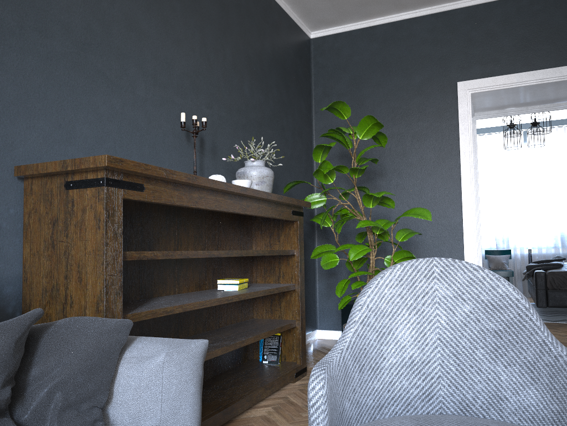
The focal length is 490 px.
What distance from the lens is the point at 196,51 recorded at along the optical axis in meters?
3.01

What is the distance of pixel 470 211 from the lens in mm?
4178

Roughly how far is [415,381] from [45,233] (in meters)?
1.38

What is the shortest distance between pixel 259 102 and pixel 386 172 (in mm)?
1425

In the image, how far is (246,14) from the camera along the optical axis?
12.0ft

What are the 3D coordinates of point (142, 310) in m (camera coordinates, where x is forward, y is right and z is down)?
(1.94, -0.56, 0.35)

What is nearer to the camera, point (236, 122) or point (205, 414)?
point (205, 414)

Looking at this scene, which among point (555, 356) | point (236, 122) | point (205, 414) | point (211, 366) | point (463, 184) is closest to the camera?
point (555, 356)

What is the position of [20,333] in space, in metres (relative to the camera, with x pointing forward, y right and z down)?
(1.07, -0.58, 0.24)

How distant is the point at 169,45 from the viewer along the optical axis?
2763 millimetres

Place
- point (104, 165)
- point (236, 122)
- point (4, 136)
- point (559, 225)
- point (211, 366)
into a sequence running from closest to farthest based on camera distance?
point (104, 165)
point (4, 136)
point (211, 366)
point (236, 122)
point (559, 225)

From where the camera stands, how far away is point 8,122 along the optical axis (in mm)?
1834

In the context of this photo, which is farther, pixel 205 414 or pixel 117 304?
pixel 205 414

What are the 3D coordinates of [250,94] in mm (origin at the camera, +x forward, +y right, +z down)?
(3645, -249, -936)

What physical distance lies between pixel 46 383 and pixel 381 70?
4.17 meters

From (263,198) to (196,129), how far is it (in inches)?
21.7

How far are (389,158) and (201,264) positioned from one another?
235 cm

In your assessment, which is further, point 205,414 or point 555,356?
point 205,414

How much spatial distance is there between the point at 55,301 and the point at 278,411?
1.34 metres

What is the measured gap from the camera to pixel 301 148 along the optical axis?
4553mm

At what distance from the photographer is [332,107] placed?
354cm

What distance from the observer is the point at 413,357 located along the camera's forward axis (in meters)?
1.30

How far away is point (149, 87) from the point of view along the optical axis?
259cm
